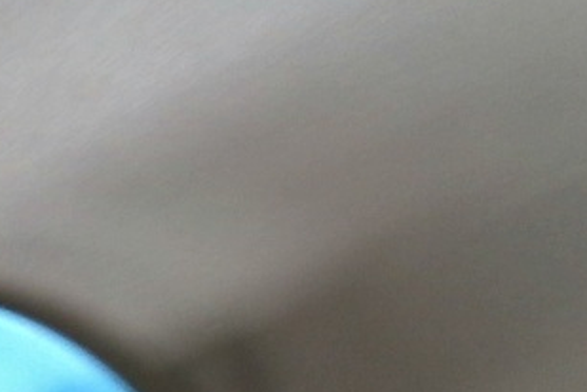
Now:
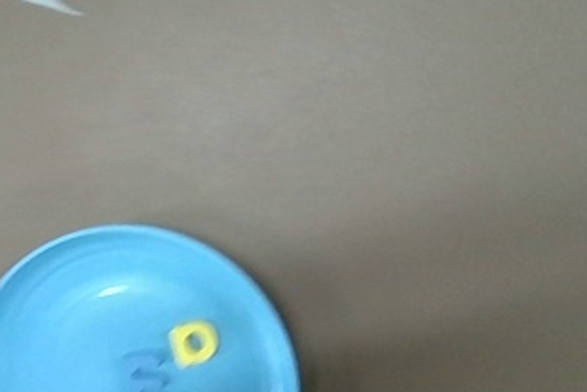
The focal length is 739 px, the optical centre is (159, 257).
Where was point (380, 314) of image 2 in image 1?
[338, 373]
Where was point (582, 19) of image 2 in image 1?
out of view
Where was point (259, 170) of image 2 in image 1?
[94, 155]
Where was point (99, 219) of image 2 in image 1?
out of view
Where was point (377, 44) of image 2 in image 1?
out of view
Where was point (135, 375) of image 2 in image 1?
out of view
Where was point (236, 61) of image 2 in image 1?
out of view
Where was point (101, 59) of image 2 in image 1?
out of view
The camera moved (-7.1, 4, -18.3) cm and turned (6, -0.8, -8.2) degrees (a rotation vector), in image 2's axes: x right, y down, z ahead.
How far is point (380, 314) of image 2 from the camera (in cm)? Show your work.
Match in image 1: (338, 373)
Lens distortion: small
Without the rotation = (338, 373) rotated by (-6, 0.8, 8.2) degrees = (329, 480)
Shift in y = 480 - 314 = 166 px
Pixels from centre = 480 - 257 = 223 px
Depth = (focal length * move down - pixels from centre * move ahead) / shift = (739 * 4 - 223 * (-18.3)) / 166 = (2956 - (-4080.9)) / 166 = 7036.9 / 166 = 42.4 cm
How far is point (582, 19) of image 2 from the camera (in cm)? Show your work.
Match in image 1: out of view, so can't triangulate
Depth ≈ 38.8 cm
